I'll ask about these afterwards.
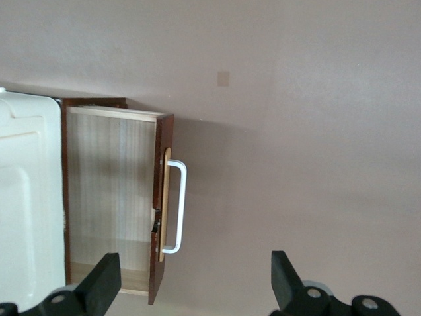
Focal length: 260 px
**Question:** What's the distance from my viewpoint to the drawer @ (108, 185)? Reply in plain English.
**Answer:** It's about 18.3 in away.

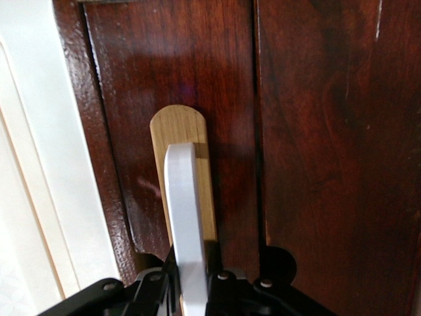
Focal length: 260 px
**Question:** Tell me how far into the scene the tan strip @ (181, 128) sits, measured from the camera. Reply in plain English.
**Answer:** It's about 5.2 in away.

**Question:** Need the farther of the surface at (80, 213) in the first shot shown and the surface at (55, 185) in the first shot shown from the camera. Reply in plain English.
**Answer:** The surface at (80, 213) in the first shot shown is farther.

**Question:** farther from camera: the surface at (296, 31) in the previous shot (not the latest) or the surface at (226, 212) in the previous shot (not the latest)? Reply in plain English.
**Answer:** It's the surface at (226, 212) in the previous shot (not the latest).

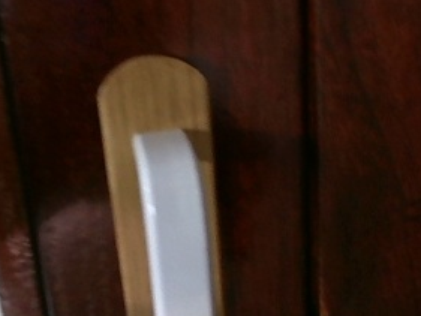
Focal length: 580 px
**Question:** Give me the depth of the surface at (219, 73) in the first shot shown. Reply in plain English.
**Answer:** Estimated at 20.3 in.

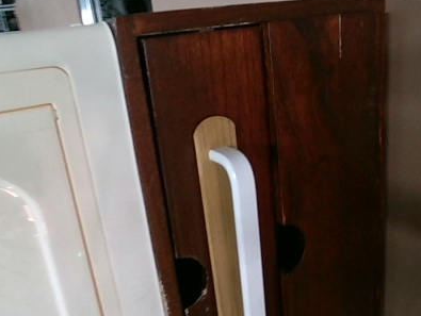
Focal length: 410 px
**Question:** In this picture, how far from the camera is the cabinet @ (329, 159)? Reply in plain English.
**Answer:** Looks like 12.2 in.

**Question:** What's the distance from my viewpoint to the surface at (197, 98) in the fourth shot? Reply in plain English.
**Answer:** It's roughly 10.1 in from the lens.

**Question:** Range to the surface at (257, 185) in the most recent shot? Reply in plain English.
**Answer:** Maybe 11.2 in.

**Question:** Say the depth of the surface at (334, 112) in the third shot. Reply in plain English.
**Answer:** 6.4 in or so.

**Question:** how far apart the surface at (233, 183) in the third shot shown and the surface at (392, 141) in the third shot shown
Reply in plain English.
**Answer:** I'd say 1.8 in.

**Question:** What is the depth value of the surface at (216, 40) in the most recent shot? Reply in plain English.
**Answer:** Maybe 10.0 in.

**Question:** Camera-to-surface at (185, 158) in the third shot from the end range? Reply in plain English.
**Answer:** Approximately 4.7 in.

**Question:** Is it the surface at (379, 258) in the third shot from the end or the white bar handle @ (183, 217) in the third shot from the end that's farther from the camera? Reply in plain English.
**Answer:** the surface at (379, 258) in the third shot from the end

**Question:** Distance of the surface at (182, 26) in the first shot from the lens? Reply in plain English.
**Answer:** About 19.7 in from the camera.

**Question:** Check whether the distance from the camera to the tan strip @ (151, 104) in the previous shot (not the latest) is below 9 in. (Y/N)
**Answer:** Y.

